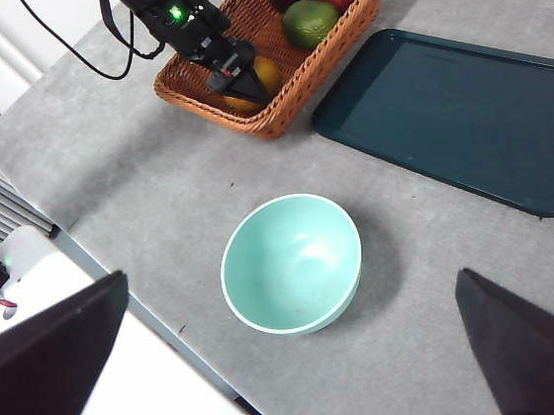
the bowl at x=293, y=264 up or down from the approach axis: Down.
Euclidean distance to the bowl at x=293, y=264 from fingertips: 11.4 inches.
